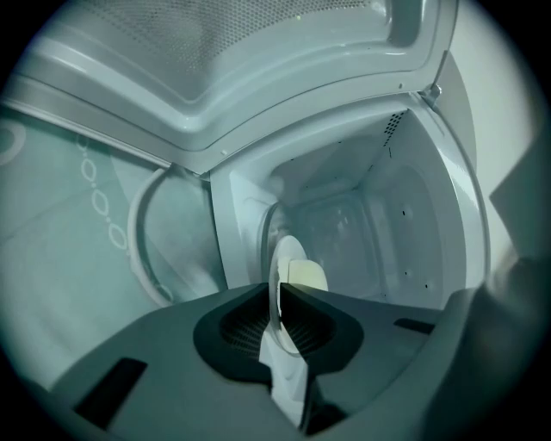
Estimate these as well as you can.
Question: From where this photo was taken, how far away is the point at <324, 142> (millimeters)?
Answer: approximately 103 mm

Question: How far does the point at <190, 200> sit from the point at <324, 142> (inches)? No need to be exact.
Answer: approximately 6 in

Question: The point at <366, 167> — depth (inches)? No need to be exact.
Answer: approximately 7 in

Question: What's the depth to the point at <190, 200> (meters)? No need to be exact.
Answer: approximately 0.12 m

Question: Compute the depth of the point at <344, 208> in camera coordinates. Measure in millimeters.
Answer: approximately 294 mm

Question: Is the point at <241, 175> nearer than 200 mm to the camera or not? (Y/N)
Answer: Y

